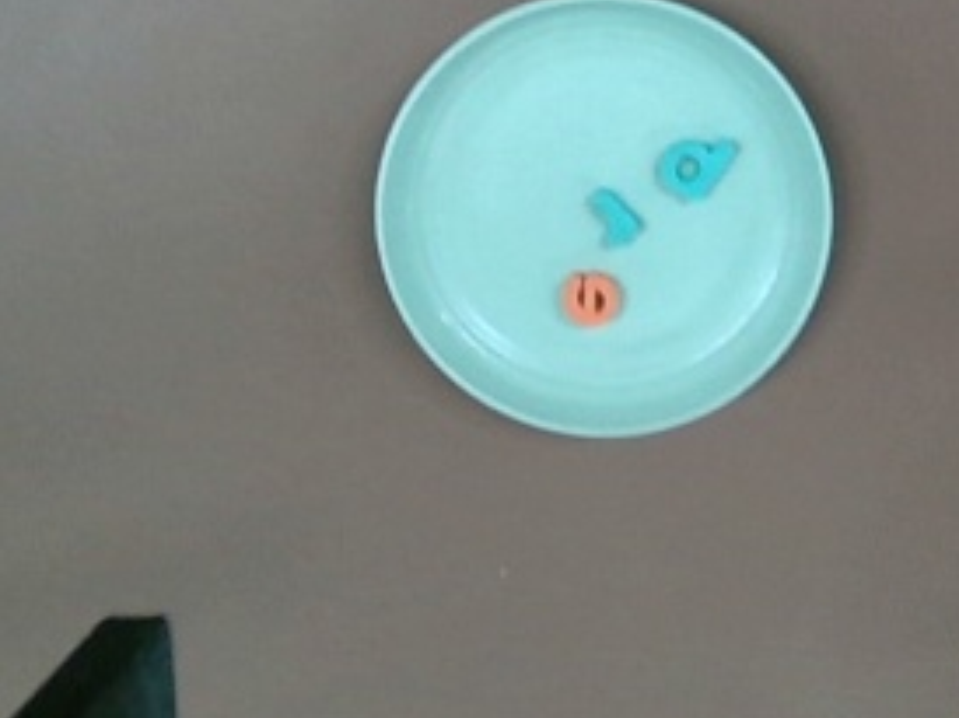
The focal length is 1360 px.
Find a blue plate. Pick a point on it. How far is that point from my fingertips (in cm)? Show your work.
Where the fingertips would meet: pixel (584, 656), depth ≈ 16.4 cm
Blue plate: pixel (607, 138), depth ≈ 60.3 cm
Forward = object depth - fingertip depth = 60.3 - 16.4 = 43.9 cm
Right of the fingertips ≈ -1.9 cm
Down from the fingertips ≈ -7.1 cm
Total distance = sqrt(forward^2 + right^2 + down^2) = sqrt(43.9^2 + (-1.9)^2 + (-7.1)^2) = 44.5 cm
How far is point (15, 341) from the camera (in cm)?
62.8
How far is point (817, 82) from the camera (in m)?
0.603
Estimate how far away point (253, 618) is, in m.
0.655
